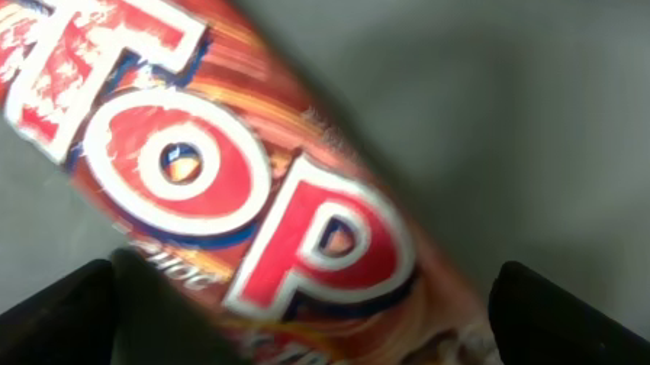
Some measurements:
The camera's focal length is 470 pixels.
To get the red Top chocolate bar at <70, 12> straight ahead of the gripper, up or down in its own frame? Up
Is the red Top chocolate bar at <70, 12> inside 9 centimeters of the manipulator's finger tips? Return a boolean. True
